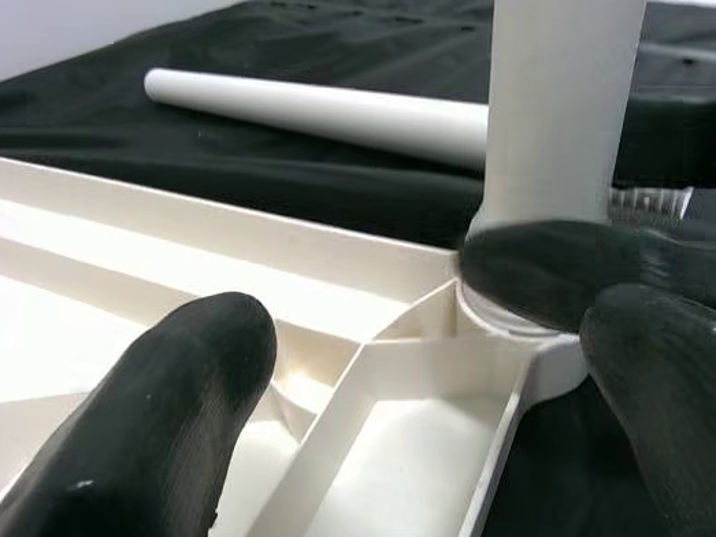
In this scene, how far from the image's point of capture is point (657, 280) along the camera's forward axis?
100 millimetres

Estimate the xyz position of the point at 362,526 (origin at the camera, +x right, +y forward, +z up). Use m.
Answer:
(0.001, 0.159, -0.075)

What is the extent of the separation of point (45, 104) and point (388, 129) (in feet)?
1.044

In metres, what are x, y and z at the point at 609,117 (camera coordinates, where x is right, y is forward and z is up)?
(0.060, 0.130, 0.036)

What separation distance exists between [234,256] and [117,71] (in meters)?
0.346

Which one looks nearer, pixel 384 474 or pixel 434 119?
pixel 384 474

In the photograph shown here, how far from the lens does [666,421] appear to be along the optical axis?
73 mm

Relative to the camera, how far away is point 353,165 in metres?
0.328

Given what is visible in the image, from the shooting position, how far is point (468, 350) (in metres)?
0.182

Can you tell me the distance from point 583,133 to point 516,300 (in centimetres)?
4.3

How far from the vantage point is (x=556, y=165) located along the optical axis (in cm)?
13.3

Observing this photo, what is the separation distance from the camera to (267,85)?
14.74 inches

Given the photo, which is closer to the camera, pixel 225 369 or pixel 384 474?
pixel 225 369

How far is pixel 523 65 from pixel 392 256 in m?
0.103

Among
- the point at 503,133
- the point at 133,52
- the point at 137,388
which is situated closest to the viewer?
the point at 137,388

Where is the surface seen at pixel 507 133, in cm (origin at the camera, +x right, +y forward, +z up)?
(3.8, 13.8, 3.4)

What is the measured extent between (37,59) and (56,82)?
0.090 feet

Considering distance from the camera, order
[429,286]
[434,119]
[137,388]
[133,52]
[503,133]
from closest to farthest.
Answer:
[137,388], [503,133], [429,286], [434,119], [133,52]

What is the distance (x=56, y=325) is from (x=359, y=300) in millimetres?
138

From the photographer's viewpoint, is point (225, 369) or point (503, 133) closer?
point (225, 369)

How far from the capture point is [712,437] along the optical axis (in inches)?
2.54

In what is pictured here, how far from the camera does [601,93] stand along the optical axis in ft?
0.424

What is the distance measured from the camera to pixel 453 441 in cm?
17.6
